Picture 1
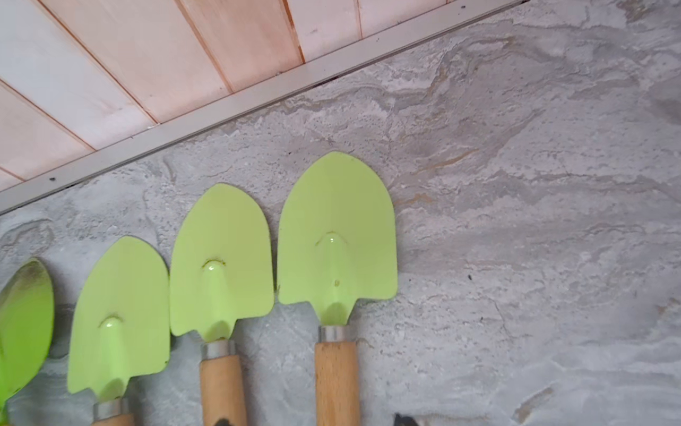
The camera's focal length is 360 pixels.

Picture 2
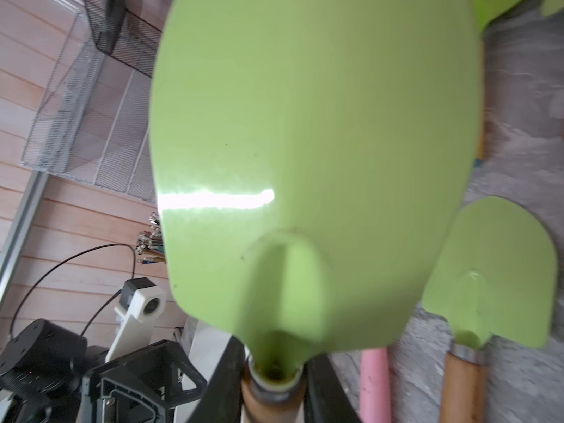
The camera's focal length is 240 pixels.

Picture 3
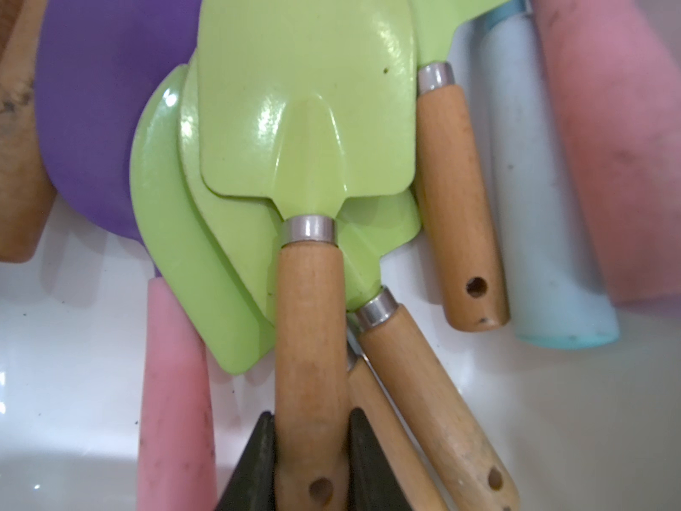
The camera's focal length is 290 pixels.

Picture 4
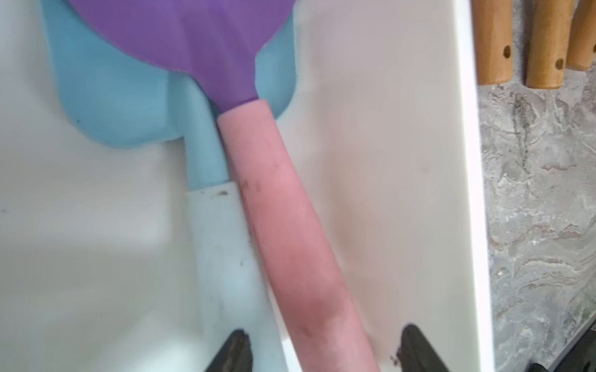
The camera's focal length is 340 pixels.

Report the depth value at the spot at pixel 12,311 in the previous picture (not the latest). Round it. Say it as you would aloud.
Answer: Ten centimetres.
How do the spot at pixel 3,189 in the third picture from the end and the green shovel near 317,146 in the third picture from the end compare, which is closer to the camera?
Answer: The green shovel near 317,146 in the third picture from the end.
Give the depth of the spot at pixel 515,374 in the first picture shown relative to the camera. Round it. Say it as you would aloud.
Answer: Eighteen centimetres.
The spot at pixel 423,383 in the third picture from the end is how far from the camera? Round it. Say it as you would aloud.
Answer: Twenty centimetres.
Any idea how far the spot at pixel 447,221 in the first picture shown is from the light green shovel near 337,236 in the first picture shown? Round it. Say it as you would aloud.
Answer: Seven centimetres.
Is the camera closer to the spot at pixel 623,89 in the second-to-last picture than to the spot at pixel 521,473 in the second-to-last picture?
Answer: Yes.
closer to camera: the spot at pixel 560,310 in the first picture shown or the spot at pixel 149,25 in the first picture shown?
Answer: The spot at pixel 560,310 in the first picture shown.
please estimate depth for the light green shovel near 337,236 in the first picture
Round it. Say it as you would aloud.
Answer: Twenty-one centimetres.
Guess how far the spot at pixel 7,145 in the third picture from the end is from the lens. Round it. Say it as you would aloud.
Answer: Fifty-three centimetres.
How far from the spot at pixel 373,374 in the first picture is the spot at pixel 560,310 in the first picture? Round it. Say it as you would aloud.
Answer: Ten centimetres.
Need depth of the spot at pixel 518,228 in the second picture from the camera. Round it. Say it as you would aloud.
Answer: Seventeen centimetres.
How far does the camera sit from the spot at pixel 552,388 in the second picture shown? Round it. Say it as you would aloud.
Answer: Fifteen centimetres.
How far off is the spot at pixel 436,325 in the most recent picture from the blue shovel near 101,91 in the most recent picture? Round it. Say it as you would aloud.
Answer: Eleven centimetres.
